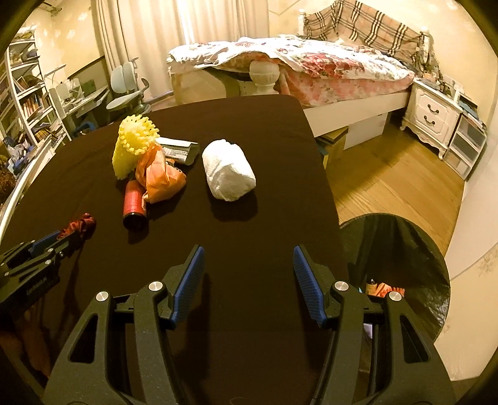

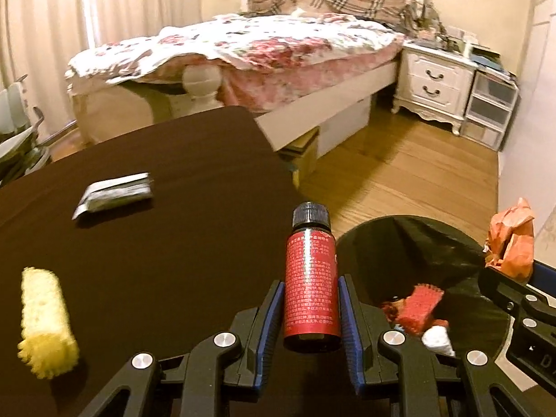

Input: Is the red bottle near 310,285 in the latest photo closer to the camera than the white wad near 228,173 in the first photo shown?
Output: yes
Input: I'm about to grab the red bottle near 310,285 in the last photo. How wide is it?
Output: 2.2 cm
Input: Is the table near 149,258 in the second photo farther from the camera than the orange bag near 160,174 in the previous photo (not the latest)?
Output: yes
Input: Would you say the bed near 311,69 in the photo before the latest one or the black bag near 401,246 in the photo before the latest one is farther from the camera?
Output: the bed
